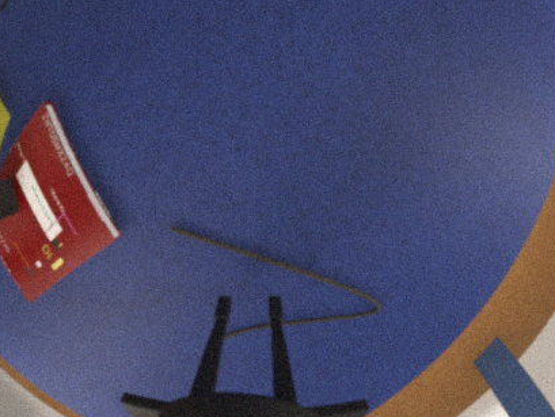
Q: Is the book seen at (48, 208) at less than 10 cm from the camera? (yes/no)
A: No.
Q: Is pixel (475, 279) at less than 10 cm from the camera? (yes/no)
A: No.
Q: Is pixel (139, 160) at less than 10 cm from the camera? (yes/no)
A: No.
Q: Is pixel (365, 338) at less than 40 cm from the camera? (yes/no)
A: Yes.
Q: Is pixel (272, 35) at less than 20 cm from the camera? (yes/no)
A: Yes.
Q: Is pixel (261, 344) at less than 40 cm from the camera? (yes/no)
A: Yes.
